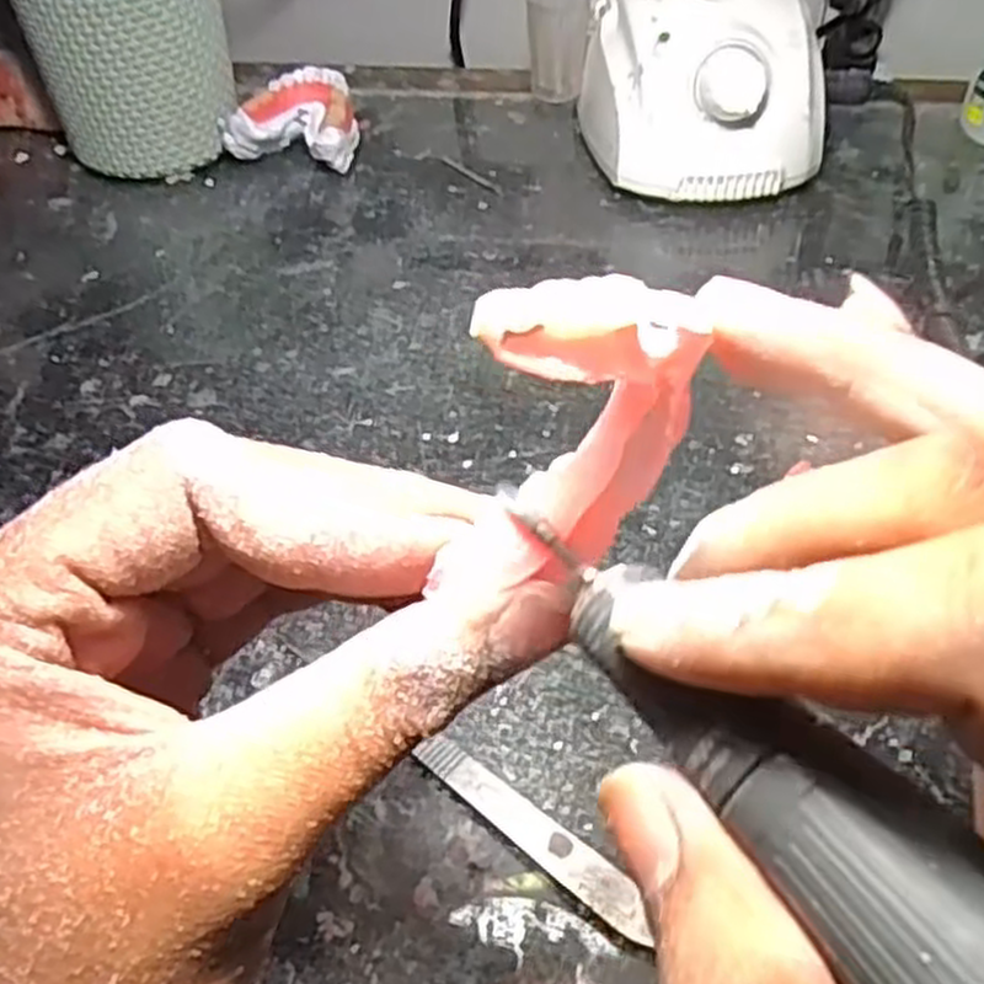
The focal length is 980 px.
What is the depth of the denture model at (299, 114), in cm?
49.9
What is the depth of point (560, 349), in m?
0.143
